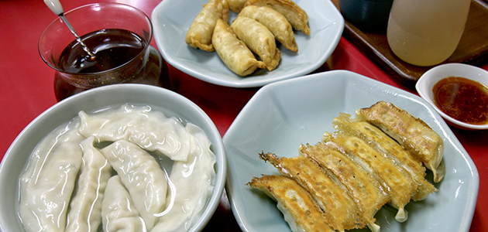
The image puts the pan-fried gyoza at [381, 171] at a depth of two hundred seventy-five millimetres.
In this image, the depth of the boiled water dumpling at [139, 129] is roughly two hundred seventy-eight millimetres.
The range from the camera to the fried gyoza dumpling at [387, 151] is two hundred eighty-seven millimetres.
